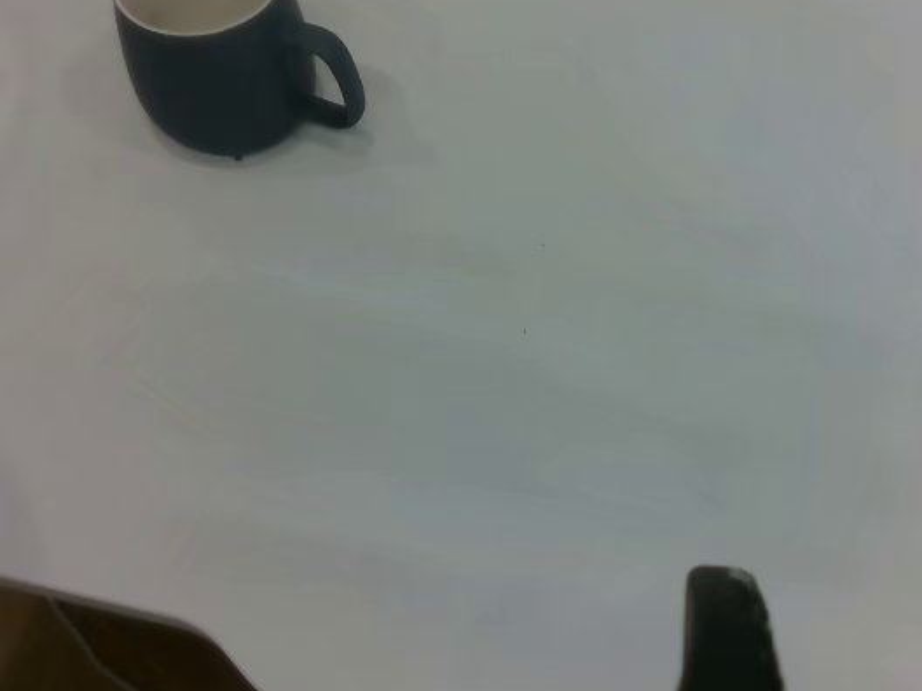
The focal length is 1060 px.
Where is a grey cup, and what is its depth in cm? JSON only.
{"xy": [213, 49], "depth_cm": 50.3}
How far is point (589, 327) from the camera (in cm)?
53.4
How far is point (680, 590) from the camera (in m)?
0.469
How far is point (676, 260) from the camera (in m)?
0.555
